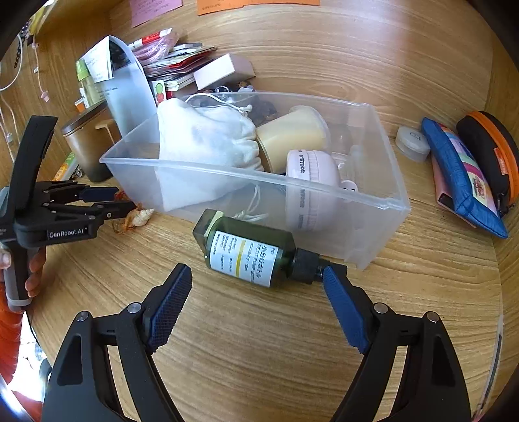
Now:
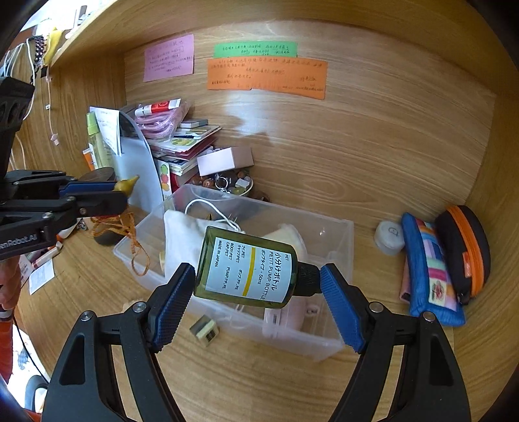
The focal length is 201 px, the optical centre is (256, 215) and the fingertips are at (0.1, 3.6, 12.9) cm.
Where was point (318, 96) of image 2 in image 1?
[314, 3]
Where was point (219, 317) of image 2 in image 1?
[228, 210]
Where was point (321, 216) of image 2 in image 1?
[338, 100]
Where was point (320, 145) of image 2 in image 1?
[324, 48]
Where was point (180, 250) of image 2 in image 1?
[177, 135]
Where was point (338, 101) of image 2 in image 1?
[336, 7]
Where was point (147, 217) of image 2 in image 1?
[141, 124]
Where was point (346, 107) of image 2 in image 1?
[346, 12]
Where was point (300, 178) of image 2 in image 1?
[307, 84]
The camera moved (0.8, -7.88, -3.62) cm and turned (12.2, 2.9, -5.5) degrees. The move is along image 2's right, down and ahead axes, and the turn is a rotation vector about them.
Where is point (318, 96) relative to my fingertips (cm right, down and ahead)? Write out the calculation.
Same point in image 1: (314, 3)
Lens distortion: too large to triangulate
Estimated depth ≈ 25.5 cm
Right of the camera ≈ 9.4 cm
Down from the camera ≈ -18.1 cm
From the fingertips = (right, down, depth) - fingertips = (9.4, -18.1, 25.5) - (0.1, 3.6, 12.9) = (9.3, -21.7, 12.6) cm
Between the fingers? no
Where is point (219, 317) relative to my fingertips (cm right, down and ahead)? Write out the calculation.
Same point in image 1: (228, 210)
Lens distortion: too large to triangulate
Estimated depth ≈ 16.7 cm
Right of the camera ≈ -3.4 cm
Down from the camera ≈ 9.5 cm
From the fingertips = (right, down, depth) - fingertips = (-3.4, 9.5, 16.7) - (0.1, 3.6, 12.9) = (-3.5, 5.9, 3.8) cm
Between the fingers? no
